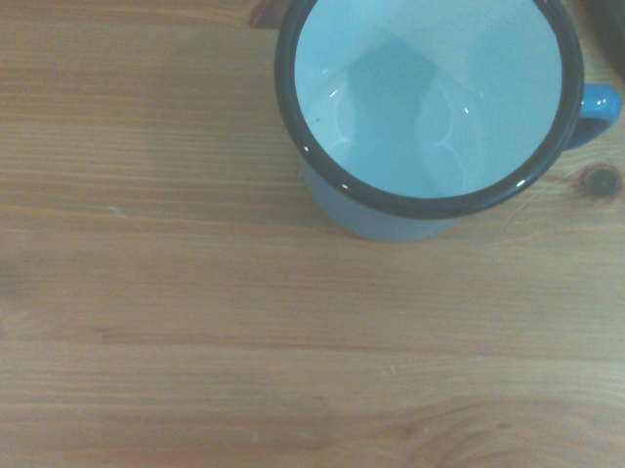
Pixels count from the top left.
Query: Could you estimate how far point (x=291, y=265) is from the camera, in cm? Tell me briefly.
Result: Along the camera's viewing axis, point (x=291, y=265) is 24.7 centimetres out.
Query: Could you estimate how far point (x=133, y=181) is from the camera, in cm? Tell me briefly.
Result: Along the camera's viewing axis, point (x=133, y=181) is 25.3 centimetres out.
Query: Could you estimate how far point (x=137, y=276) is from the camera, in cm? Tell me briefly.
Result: Along the camera's viewing axis, point (x=137, y=276) is 24.6 centimetres out.
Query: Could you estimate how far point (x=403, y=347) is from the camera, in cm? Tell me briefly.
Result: Along the camera's viewing axis, point (x=403, y=347) is 24.1 centimetres out.
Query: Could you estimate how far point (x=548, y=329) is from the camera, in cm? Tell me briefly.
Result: Along the camera's viewing axis, point (x=548, y=329) is 24.2 centimetres out.
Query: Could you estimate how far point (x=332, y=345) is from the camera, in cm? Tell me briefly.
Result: Along the camera's viewing axis, point (x=332, y=345) is 24.1 centimetres out.
